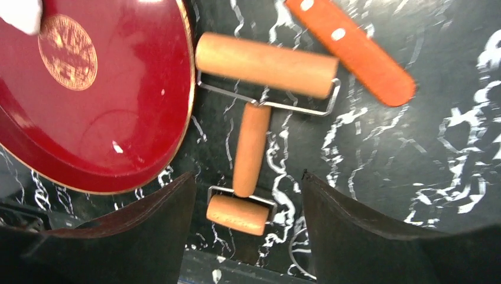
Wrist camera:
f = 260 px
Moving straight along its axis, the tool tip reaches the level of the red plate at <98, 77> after 13.8 cm.
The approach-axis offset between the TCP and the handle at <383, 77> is 7.1 cm.
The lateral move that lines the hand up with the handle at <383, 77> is 10.4 cm to the right.
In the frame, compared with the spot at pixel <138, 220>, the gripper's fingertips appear higher.
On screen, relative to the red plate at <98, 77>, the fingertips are lower.
